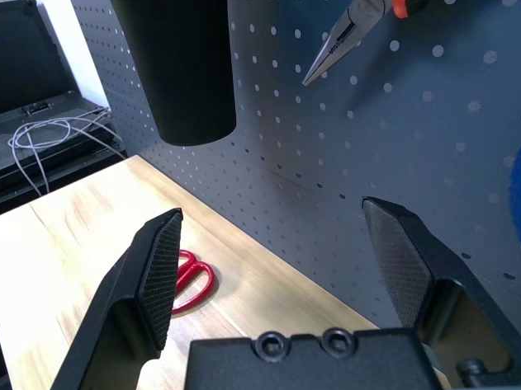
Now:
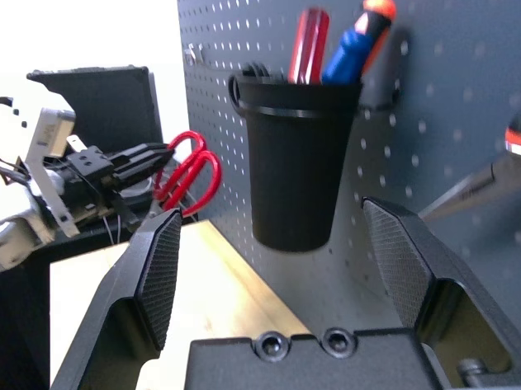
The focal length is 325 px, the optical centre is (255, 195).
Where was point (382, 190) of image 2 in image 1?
[276, 73]
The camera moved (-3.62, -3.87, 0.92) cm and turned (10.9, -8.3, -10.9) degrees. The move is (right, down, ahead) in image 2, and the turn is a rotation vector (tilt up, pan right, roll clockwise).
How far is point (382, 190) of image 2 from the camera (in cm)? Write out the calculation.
Same point in image 1: (276, 73)
Lens distortion: small
Corrected for the turn = (276, 73) rotated by (-10.9, 8.3, 10.9) degrees = (338, 148)
Parallax in x = 338 - 382 = -44 px
Pixels from centre = 338 - 255 = 83 px
Depth = (focal length × move right - pixels from centre × move ahead) / parallax = (325 × (-3.62) - 83 × 0.92) / (-44) = (-1176.5 - 76.36) / (-44) = -1252.86 / (-44) = 28.5 cm
